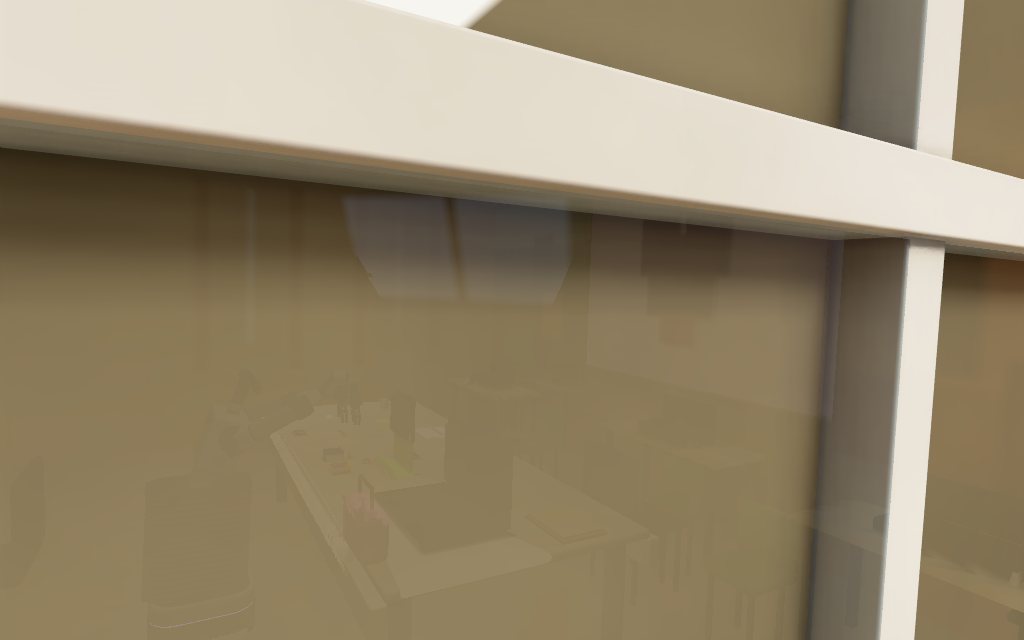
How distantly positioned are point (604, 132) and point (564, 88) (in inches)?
0.77

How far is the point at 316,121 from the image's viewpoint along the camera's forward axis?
14.4 cm

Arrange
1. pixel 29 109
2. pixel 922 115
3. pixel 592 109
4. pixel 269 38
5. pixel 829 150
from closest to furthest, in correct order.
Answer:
pixel 29 109, pixel 269 38, pixel 592 109, pixel 829 150, pixel 922 115

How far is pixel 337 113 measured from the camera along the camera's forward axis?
14.7 cm

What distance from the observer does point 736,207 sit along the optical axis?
0.222 m

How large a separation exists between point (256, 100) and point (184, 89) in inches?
0.58

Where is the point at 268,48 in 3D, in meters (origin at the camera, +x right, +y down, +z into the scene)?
(-0.058, -0.064, 0.138)

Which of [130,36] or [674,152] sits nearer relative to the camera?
[130,36]

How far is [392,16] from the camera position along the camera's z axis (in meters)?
0.152

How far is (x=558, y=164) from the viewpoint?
18.0 centimetres

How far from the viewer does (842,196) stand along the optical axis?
25.3cm

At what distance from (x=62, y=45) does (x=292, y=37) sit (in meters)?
0.046

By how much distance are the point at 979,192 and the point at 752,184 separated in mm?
184

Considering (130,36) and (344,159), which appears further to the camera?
(344,159)

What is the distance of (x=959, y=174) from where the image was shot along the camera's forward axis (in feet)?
0.991

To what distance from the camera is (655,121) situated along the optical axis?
198 mm

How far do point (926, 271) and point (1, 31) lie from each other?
379 millimetres

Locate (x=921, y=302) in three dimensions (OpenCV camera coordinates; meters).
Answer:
(0.219, -0.009, 0.311)

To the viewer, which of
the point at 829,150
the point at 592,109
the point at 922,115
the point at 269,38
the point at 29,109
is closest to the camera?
the point at 29,109

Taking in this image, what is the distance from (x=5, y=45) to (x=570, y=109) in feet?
0.445

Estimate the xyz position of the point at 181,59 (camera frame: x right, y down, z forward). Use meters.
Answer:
(-0.073, -0.058, 0.129)

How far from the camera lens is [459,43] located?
0.161 meters
